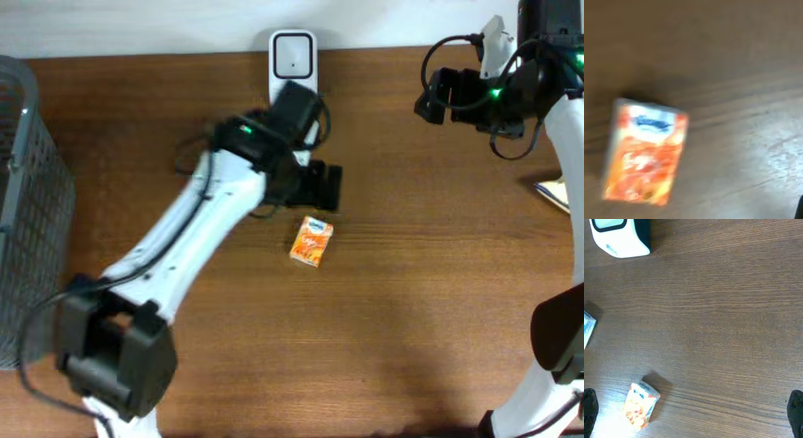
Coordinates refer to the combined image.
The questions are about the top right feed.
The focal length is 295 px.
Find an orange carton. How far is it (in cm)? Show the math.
Location: (645, 154)
Opposite edges: (636, 203), (652, 103)
Apparent size = √((652 − 636)² + (203 − 103)²) = 101 px
Actual size ≈ 7.3 cm
Depth = focal length × actual size / apparent size = 295 × 7.3 / 101 = 21.3 cm
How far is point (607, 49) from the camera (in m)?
0.218
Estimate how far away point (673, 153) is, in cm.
21.4
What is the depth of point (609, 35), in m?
0.217
